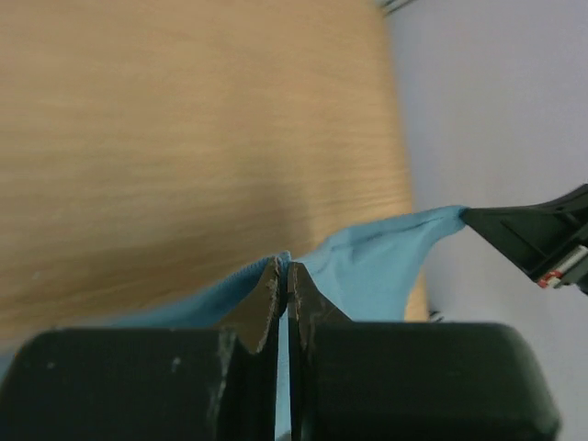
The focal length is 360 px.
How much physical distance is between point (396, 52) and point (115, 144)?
2.216ft

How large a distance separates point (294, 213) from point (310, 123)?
0.15 metres

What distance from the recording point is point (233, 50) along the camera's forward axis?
468mm

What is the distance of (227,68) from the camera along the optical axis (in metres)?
0.46

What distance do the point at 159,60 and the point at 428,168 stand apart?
24.13 inches

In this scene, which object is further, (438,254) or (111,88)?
(438,254)

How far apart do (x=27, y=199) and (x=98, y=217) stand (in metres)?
0.06

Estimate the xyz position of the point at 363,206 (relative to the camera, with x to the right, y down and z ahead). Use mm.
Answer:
(124, -30, 654)

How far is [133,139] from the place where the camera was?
14.42 inches

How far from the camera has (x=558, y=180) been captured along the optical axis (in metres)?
0.65

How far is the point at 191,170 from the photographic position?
16.18 inches

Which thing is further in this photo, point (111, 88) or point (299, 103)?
point (299, 103)

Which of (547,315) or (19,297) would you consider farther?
(547,315)

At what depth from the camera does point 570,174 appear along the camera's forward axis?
63.5 centimetres

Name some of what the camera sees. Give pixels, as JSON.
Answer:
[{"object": "cloth", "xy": [367, 266]}]

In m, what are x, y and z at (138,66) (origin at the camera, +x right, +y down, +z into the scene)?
(-0.164, -0.164, 0.375)

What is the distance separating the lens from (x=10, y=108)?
295 mm

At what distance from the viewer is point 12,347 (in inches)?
11.19
